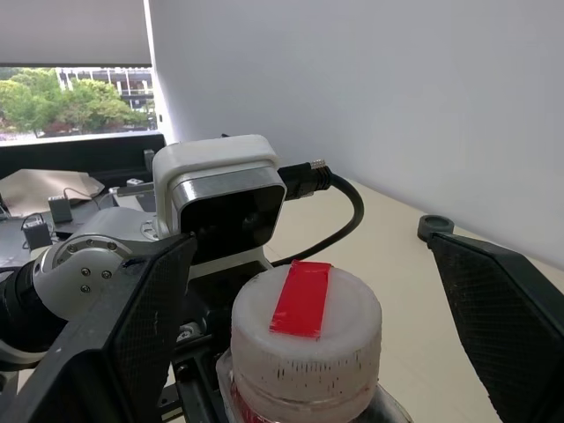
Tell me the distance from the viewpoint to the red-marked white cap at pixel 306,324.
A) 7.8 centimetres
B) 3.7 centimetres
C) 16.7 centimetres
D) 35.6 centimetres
A
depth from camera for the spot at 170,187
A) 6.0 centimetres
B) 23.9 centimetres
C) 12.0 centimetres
C
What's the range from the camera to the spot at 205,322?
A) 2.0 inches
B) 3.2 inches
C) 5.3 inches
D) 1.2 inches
C
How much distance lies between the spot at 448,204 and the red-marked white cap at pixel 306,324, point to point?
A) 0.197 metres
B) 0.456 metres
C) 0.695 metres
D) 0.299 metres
C
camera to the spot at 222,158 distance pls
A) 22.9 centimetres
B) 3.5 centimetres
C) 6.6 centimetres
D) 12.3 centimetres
D
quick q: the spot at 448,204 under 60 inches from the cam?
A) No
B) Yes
B
